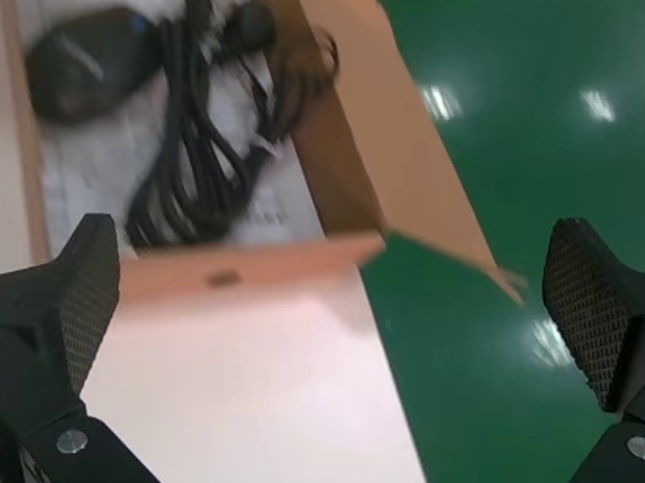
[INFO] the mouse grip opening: 54 millimeters
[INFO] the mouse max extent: 77 millimeters
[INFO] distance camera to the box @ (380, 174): 379 millimeters
